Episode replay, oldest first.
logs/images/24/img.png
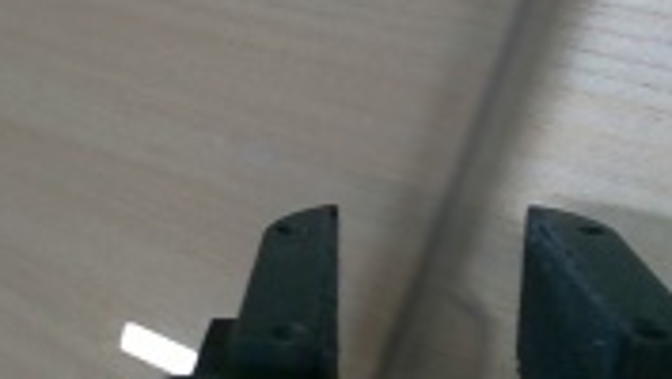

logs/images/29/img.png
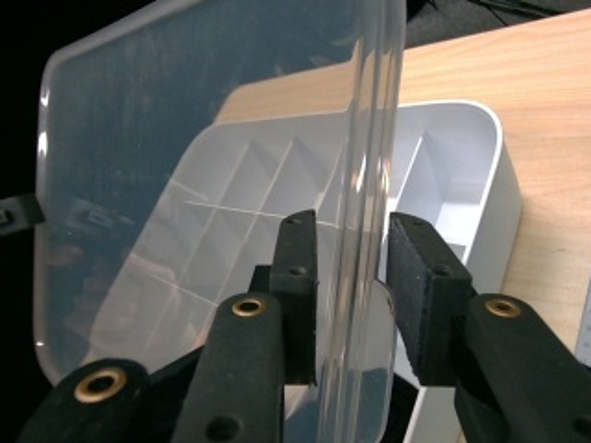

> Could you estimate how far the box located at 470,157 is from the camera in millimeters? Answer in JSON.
{"answer_mm": 260}
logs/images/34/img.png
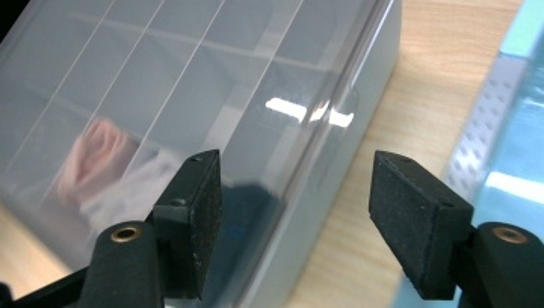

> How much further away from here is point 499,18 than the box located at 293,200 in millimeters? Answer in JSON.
{"answer_mm": 75}
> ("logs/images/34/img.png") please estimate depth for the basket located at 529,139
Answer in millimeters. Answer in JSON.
{"answer_mm": 185}
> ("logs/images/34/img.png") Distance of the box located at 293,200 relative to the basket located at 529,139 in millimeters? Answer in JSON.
{"answer_mm": 144}
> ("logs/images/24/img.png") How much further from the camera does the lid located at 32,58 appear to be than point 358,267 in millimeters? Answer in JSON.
{"answer_mm": 32}
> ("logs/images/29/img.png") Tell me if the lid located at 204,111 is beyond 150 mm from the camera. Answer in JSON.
{"answer": true}
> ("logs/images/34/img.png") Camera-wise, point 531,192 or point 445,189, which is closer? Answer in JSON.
{"answer": "point 445,189"}
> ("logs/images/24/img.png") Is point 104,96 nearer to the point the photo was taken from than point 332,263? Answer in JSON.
{"answer": false}
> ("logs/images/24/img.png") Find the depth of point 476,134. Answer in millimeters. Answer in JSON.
{"answer_mm": 117}
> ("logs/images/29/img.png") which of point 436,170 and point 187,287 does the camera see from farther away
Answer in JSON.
{"answer": "point 436,170"}
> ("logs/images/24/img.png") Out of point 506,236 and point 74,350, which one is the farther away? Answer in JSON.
{"answer": "point 74,350"}
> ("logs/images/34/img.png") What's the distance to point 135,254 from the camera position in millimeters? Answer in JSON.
{"answer_mm": 61}
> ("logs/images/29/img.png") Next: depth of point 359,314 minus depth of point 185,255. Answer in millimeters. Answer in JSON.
{"answer_mm": -141}
